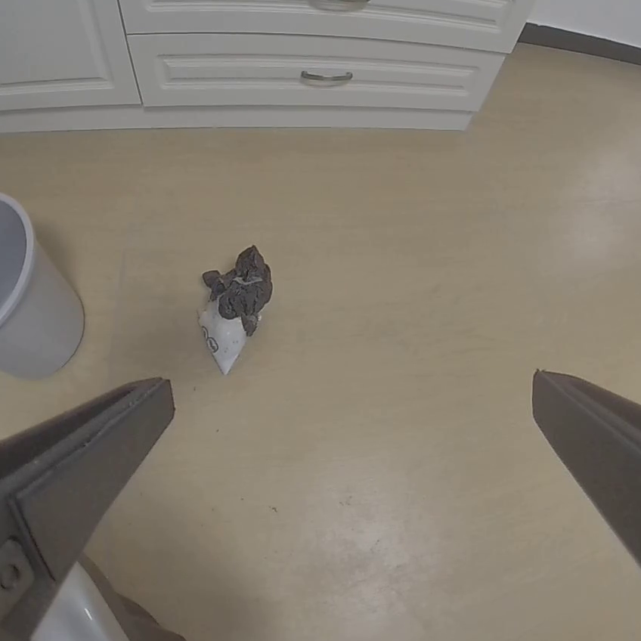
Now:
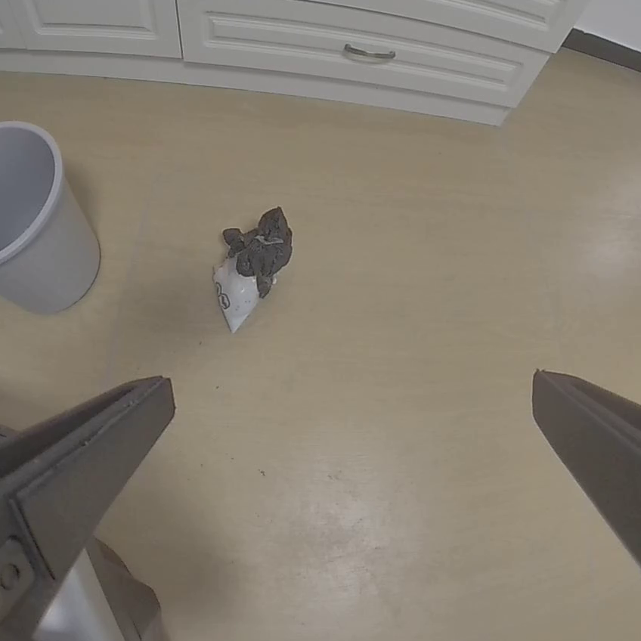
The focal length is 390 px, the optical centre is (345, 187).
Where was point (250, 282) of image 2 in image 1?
[235, 323]
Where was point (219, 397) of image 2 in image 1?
[220, 441]
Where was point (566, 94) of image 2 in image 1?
[527, 88]
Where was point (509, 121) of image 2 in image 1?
[473, 124]
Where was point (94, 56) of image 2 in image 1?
[54, 111]
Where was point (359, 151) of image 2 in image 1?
[328, 175]
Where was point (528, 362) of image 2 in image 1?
[525, 363]
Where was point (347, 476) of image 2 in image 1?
[358, 501]
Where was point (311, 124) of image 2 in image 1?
[278, 153]
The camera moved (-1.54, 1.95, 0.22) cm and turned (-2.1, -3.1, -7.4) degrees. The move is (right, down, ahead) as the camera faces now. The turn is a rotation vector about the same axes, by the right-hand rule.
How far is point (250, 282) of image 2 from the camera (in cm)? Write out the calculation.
Match in image 1: (235, 323)
Lens distortion: too large to triangulate
Depth: about 57.3 cm
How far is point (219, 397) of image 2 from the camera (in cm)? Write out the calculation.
Match in image 1: (220, 441)
Lens distortion: too large to triangulate
Depth: about 52.9 cm
